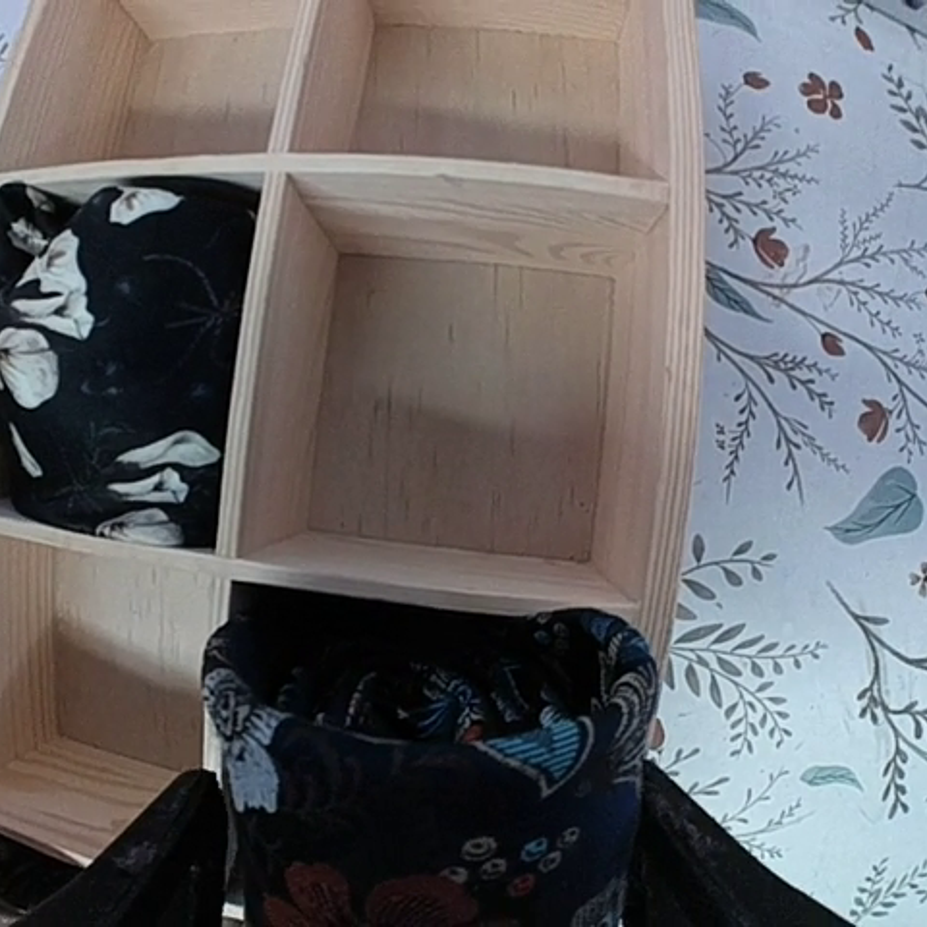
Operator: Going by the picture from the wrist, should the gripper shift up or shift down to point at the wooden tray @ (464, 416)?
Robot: up
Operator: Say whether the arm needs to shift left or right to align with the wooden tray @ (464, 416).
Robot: right
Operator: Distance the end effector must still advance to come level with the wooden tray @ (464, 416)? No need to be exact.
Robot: 87 mm
